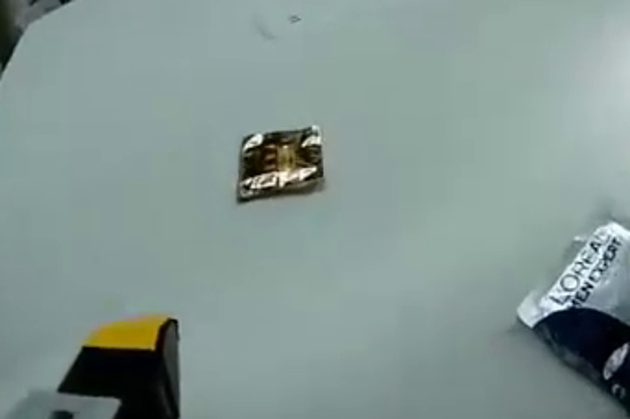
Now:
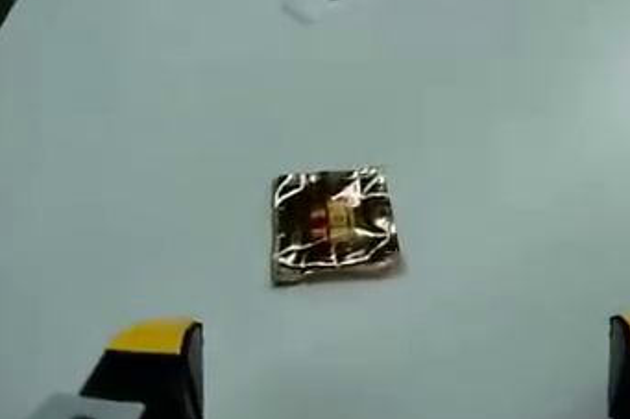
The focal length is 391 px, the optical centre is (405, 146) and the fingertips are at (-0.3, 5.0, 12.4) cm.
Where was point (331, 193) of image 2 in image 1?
[281, 144]
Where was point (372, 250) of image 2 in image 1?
[306, 174]
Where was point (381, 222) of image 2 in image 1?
[313, 158]
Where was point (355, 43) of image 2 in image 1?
[310, 51]
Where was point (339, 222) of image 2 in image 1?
[284, 160]
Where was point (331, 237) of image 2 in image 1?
[278, 169]
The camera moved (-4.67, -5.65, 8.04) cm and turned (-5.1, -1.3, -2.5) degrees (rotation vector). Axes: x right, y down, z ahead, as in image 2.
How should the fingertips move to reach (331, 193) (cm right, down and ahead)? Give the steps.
Match in image 1: (281, 144)
Lens distortion: small
With the camera's turn undone = (281, 144) rotated by (5.1, 1.3, 2.5) degrees = (291, 104)
Disparity in y = 104 − 193 = -89 px
Pixels from centre = 104 − 146 = -42 px
Depth = (focal length × move down − pixels from centre × move ahead) ÷ disparity = (391 × (-5.65) − (-42) × 8.04) ÷ (-89) = (-2209.15 − (-337.68)) ÷ (-89) = -1871.47 ÷ (-89) = 21.0 cm
Right of the camera = (x − centre x) × depth ÷ focal length = (331 − 405) × 21.0 ÷ 391 = -4.0 cm
Down from the camera = (y − centre y) × depth ÷ focal length = (193 − 146) × 21.0 ÷ 391 = 2.5 cm
From the fingertips = (right, down, depth) − fingertips = (-4.0, 2.5, 21.0) − (-0.3, 5.0, 12.4) = (-3.7, -2.5, 8.6) cm
Between the fingers? no
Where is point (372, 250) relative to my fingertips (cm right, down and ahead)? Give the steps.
Match in image 1: (306, 174)
Lens distortion: small
With the camera's turn undone = (306, 174) rotated by (5.1, 1.3, 2.5) degrees = (315, 135)
Disparity in y = 135 − 250 = -115 px
Pixels from centre = 135 − 146 = -11 px
Depth = (focal length × move down − pixels from centre × move ahead) ÷ disparity = (391 × (-5.65) − (-11) × 8.04) ÷ (-115) = (-2209.15 − (-88.44)) ÷ (-115) = -2120.71 ÷ (-115) = 18.4 cm
Right of the camera = (x − centre x) × depth ÷ focal length = (372 − 405) × 18.4 ÷ 391 = -1.6 cm
Down from the camera = (y − centre y) × depth ÷ focal length = (250 − 146) × 18.4 ÷ 391 = 4.9 cm
From the fingertips = (right, down, depth) − fingertips = (-1.6, 4.9, 18.4) − (-0.3, 5.0, 12.4) = (-1.3, -0.1, 6.0) cm
Between the fingers? no
